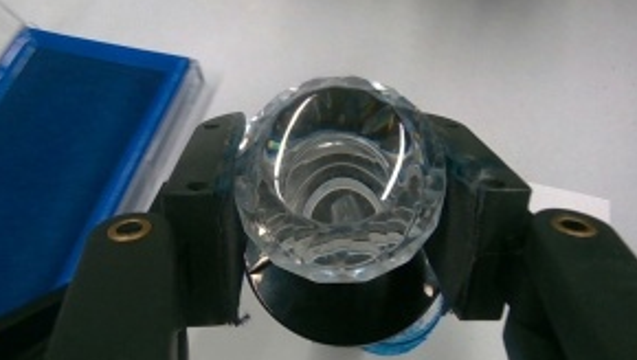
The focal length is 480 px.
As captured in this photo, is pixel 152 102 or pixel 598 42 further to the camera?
pixel 598 42

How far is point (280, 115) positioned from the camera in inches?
4.05

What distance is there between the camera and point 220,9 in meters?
0.233

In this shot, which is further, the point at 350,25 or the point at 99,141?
the point at 350,25

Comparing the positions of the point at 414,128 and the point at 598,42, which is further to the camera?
the point at 598,42

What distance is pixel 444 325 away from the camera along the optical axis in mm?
161

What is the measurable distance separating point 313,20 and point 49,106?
122 mm

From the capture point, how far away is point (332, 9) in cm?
22.9

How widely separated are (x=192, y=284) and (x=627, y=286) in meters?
0.067

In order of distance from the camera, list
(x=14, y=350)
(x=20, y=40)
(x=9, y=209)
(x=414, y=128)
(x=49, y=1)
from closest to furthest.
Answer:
(x=14, y=350), (x=414, y=128), (x=9, y=209), (x=20, y=40), (x=49, y=1)

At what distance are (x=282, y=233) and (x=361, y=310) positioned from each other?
30 mm

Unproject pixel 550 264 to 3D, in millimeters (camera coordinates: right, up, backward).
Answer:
(35, -13, -72)

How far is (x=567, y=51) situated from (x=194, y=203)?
0.636 ft

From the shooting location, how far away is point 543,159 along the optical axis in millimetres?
187

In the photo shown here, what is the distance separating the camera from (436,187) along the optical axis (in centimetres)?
9.4

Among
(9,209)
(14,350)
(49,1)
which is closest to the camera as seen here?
(14,350)

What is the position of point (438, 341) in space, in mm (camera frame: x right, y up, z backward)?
(40, -54, -158)

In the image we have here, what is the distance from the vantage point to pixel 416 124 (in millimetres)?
101

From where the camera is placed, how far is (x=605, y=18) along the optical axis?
21.9cm

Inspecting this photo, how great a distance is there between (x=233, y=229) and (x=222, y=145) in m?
0.018

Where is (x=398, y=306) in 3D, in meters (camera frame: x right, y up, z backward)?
(0.018, -0.028, -0.107)

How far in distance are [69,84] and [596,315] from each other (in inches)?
8.03

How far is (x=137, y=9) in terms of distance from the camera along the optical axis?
0.774ft
